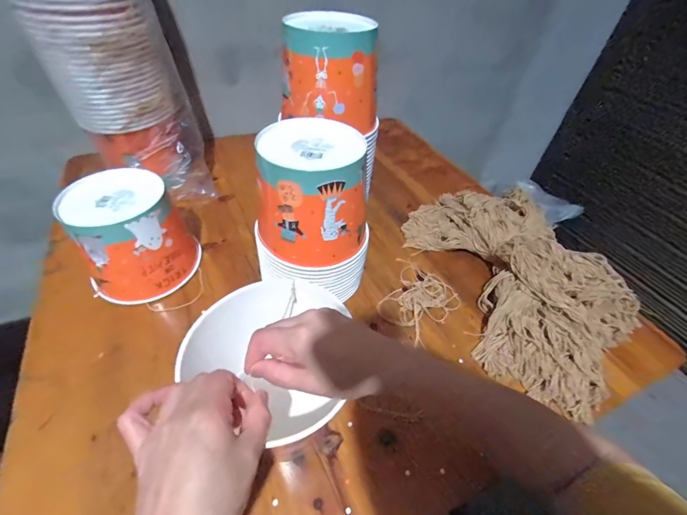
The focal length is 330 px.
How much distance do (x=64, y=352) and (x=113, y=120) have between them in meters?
0.371

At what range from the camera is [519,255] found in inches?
19.48

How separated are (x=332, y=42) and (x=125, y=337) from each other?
1.566 ft

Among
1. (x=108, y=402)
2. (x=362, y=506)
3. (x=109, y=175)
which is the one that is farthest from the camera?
(x=109, y=175)

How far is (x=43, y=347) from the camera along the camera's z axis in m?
0.424

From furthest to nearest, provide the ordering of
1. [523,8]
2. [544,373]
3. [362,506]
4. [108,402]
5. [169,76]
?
[523,8]
[169,76]
[544,373]
[108,402]
[362,506]

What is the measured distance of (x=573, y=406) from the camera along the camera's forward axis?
0.411 metres

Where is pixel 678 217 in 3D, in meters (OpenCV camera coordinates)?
(0.351, -0.042, 0.342)

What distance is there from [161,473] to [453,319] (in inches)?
16.30

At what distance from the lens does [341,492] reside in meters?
0.347

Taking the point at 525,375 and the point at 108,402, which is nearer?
the point at 108,402

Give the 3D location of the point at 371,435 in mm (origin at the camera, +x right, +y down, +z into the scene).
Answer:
(33, 209, 383)

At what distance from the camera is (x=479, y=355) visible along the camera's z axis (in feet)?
1.496

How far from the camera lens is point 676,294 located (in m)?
0.412

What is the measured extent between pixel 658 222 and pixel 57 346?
753 mm

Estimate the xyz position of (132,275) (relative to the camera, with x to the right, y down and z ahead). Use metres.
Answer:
(-0.292, 0.024, 0.451)

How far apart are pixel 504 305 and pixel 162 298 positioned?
512 mm

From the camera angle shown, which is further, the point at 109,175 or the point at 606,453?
the point at 109,175

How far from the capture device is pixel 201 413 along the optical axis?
0.724ft

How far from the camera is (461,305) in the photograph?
0.525 metres

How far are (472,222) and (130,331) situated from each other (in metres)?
0.572

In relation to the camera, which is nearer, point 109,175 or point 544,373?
point 544,373

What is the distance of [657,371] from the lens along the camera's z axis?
1.553ft
